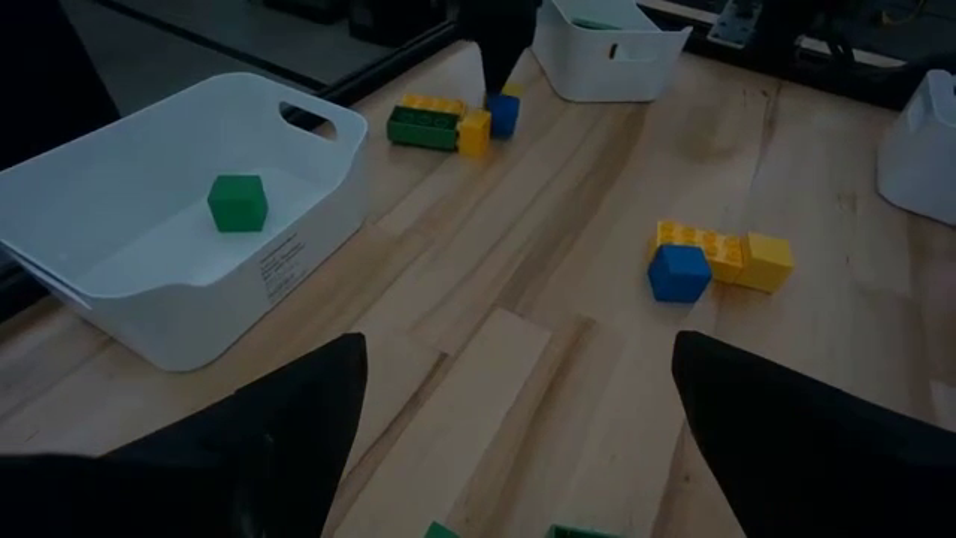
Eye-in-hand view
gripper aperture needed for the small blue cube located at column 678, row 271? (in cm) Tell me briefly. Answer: 4.1cm wide.
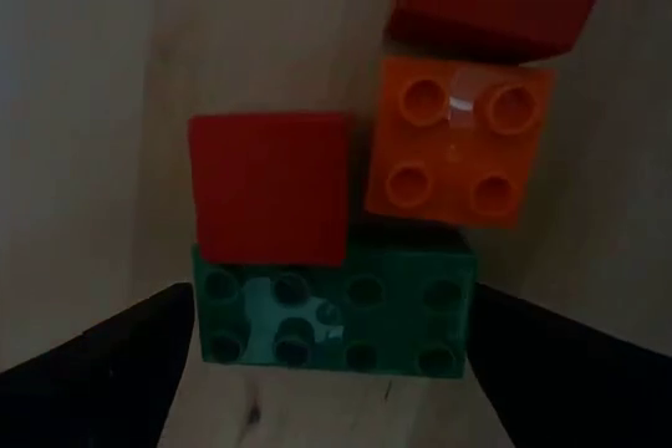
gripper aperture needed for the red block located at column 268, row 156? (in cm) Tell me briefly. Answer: 2.9cm wide.
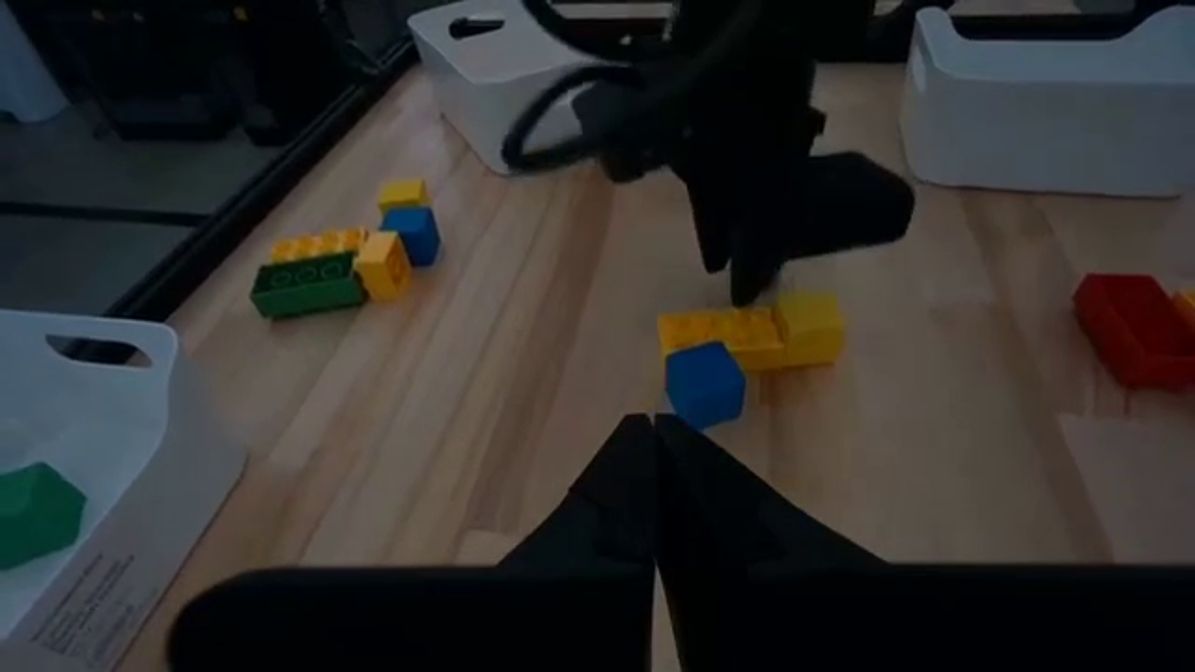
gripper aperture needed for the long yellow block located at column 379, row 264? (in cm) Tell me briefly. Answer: 3.2cm wide.
